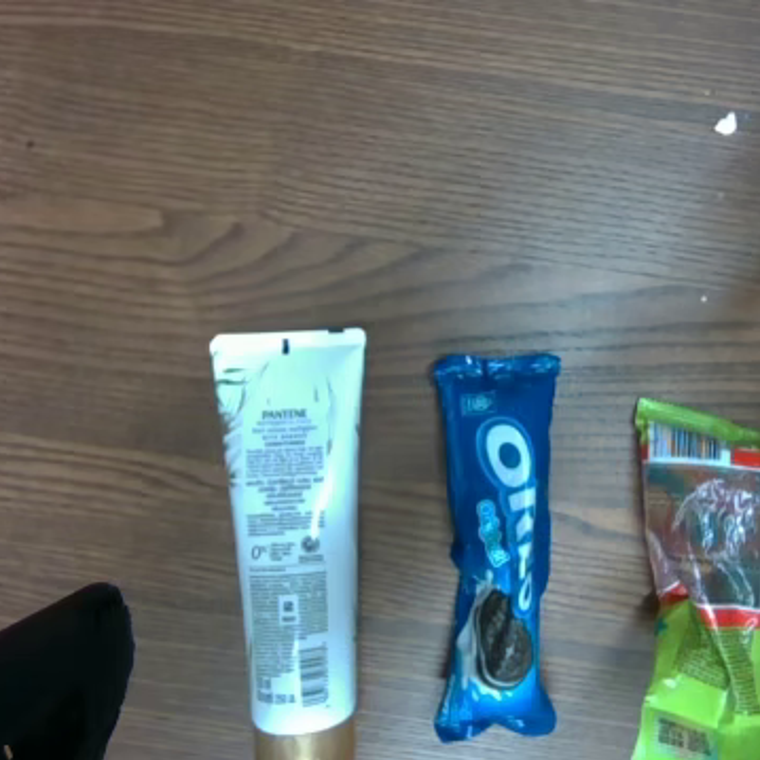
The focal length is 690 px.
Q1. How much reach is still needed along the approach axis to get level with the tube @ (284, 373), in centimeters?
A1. 23.6 cm

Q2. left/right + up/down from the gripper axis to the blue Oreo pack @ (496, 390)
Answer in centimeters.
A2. Right: 0.7 cm / down: 7.5 cm

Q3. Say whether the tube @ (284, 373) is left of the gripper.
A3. Yes

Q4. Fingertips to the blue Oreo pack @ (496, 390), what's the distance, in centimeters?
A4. 23.6 cm

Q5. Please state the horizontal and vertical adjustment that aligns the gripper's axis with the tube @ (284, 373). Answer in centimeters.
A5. Left: 9.8 cm / down: 7.3 cm

